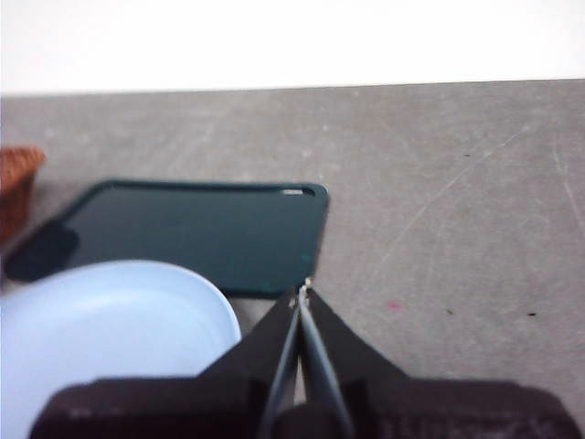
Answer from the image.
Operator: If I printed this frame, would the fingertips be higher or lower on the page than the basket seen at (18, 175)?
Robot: lower
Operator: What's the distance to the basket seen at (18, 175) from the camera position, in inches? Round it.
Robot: roughly 15 inches
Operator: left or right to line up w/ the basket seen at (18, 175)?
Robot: left
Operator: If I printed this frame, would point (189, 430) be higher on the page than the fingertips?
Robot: no
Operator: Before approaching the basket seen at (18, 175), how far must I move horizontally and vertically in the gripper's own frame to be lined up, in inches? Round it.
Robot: left 10 inches; down 1 inch
